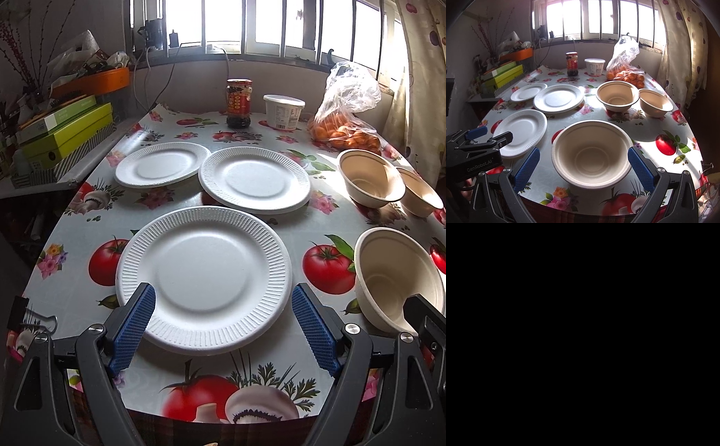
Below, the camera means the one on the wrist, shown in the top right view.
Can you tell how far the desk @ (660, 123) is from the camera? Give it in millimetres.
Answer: 251 millimetres.
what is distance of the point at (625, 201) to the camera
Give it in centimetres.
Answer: 11.3 centimetres.
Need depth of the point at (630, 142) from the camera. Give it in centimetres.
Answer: 16.0 centimetres.
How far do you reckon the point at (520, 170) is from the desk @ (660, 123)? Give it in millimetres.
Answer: 337 millimetres.
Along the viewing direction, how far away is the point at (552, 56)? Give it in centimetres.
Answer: 74.9 centimetres.
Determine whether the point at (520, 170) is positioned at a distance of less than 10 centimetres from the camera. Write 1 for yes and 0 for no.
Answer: 1
